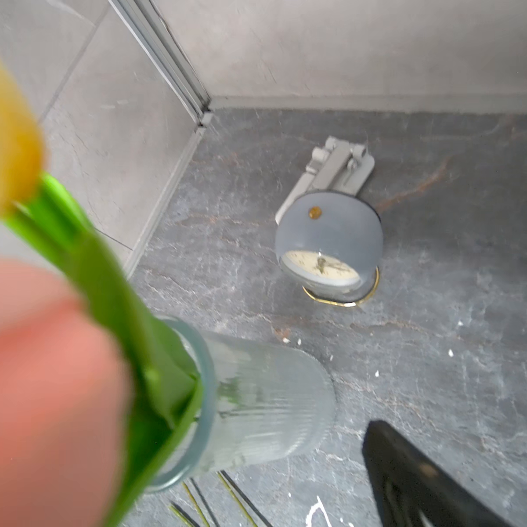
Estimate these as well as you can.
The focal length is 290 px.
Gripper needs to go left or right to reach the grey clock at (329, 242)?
right
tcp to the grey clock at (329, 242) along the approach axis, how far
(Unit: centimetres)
approx. 13.8 cm
